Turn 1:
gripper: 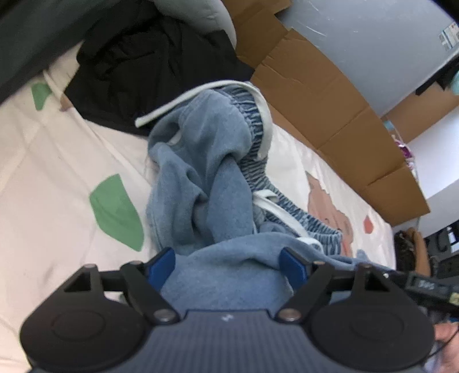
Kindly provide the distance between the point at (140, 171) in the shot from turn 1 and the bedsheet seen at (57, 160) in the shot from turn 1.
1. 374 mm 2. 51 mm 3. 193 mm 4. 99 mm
4
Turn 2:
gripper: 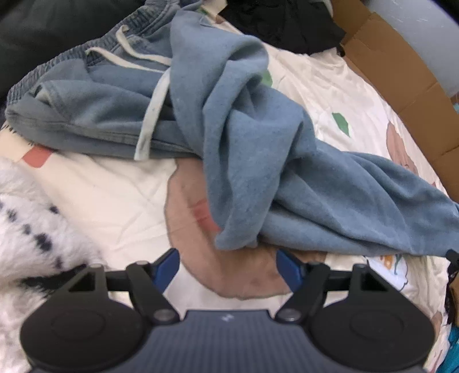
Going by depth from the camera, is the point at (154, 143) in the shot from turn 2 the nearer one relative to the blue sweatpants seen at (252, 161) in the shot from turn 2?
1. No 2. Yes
1
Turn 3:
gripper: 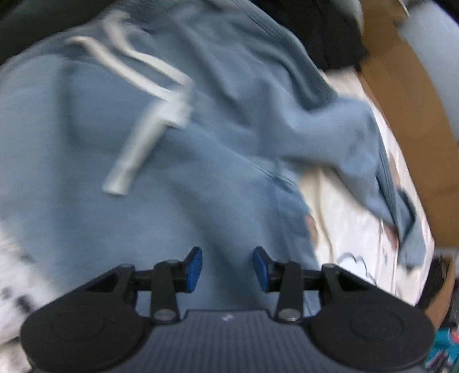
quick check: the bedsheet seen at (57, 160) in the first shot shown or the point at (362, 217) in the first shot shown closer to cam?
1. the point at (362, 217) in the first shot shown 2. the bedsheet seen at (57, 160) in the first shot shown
2
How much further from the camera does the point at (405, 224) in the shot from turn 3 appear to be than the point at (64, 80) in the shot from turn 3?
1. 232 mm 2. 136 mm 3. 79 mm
1
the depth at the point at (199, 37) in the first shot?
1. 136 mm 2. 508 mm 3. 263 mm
3
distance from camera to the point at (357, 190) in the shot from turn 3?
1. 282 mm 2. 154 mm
1
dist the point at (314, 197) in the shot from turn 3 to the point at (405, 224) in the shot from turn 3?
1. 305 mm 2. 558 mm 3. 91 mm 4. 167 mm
1
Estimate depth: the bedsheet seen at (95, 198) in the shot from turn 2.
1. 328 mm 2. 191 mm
2
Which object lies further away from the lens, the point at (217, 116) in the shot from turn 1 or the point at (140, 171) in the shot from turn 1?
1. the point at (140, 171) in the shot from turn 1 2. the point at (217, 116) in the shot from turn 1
1
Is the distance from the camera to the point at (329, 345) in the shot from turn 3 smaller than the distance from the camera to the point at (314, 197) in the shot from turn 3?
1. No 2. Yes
2
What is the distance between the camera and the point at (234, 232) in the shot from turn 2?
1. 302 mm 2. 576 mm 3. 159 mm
3
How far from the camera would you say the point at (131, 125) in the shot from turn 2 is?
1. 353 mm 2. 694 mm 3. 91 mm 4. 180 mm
4
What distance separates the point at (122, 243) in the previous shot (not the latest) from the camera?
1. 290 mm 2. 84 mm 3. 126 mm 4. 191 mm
4
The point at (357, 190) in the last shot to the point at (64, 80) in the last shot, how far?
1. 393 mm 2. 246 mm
1
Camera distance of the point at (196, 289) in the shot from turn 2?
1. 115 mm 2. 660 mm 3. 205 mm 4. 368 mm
3
